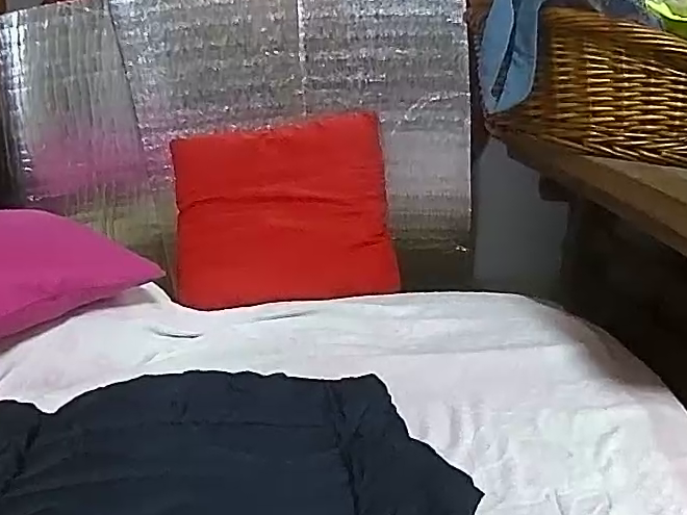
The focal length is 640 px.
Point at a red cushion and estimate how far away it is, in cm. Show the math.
Location: (284, 208)
Endpoints: (176, 222), (387, 201)
Size in pixels = √((387 - 176)² + (222 - 201)²) = 212 px
Real size ≈ 39.4 cm
Distance from the camera = focal length × real size / size in pixels = 640 × 39.4 / 212 = 118.9 cm
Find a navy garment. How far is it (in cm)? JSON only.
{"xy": [184, 514], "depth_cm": 49.2}
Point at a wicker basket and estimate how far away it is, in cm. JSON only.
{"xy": [605, 92], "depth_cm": 74.3}
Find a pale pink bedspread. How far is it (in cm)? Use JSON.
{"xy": [573, 449], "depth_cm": 60.4}
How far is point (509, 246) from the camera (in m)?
1.28
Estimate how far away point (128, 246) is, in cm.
135.0
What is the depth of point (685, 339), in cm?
91.9
